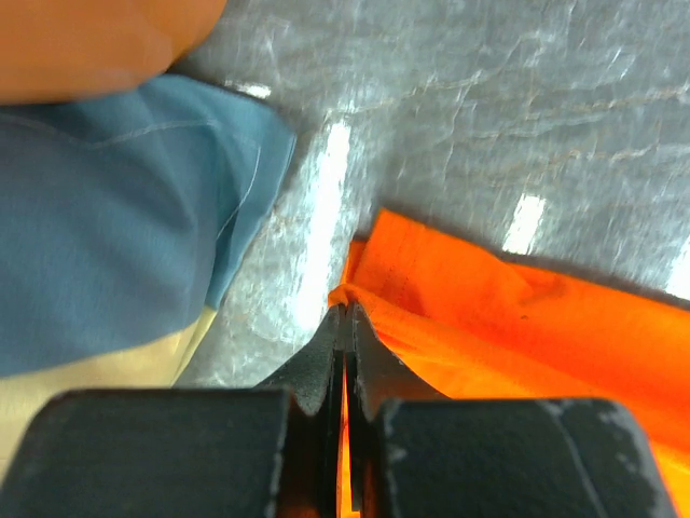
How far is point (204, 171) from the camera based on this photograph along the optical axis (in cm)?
18.1

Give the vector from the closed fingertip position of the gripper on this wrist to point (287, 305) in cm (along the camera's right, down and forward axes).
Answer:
(-3.1, 0.5, 6.9)

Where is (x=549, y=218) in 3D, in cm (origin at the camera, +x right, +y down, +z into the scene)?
(8.8, -1.9, 18.7)

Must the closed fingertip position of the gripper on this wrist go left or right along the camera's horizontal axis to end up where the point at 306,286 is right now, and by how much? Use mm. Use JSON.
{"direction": "left", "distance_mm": 21}

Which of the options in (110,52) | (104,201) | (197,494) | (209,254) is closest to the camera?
(197,494)

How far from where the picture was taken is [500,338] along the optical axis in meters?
0.197

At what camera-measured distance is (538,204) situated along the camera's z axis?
0.185 metres

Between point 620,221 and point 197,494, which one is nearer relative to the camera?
point 197,494

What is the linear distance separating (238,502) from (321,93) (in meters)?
0.176

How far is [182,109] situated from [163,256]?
0.207 ft

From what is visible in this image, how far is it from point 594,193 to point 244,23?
0.166 metres

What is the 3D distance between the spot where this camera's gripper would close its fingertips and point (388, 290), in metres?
0.048

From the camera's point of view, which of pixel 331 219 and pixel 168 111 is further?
pixel 331 219

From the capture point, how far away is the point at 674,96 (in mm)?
165

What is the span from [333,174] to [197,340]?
0.381ft

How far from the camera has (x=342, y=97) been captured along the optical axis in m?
0.180

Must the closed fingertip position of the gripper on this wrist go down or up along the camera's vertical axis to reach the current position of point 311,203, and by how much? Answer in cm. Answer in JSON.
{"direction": "up", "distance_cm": 4.5}

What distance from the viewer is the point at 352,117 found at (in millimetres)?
182

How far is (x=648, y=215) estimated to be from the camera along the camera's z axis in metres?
0.181

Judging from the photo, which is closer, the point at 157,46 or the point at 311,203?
the point at 157,46

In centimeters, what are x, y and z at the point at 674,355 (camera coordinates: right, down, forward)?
(15.0, 4.4, 19.4)

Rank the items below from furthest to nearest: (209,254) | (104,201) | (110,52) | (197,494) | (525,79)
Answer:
(209,254) > (525,79) > (104,201) > (110,52) > (197,494)

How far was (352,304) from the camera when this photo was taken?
142 mm

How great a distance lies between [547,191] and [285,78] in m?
0.123

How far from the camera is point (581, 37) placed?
0.531 feet

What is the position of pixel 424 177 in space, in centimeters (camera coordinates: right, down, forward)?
(3.2, -3.7, 18.8)

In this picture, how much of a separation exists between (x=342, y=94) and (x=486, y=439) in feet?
0.562
